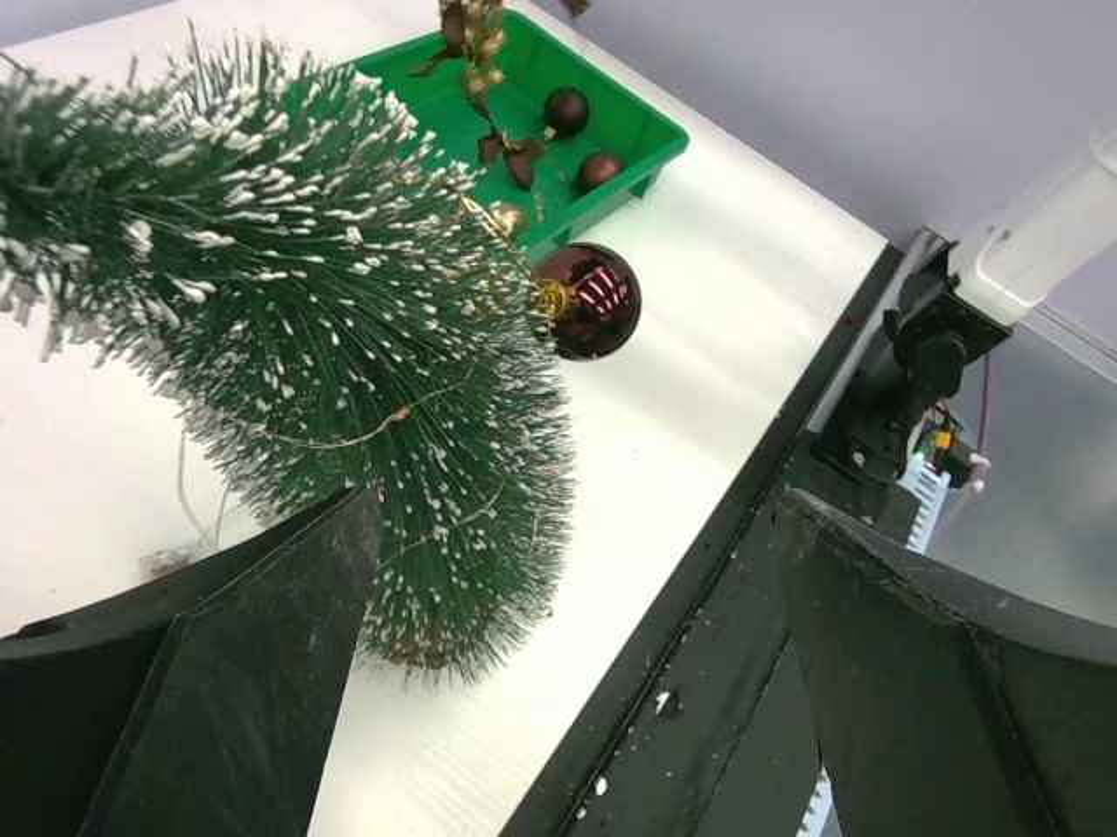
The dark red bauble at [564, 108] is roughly 1.8 inches across.
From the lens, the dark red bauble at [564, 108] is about 26.6 inches away.
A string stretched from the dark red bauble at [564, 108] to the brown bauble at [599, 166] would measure 3.5 inches.
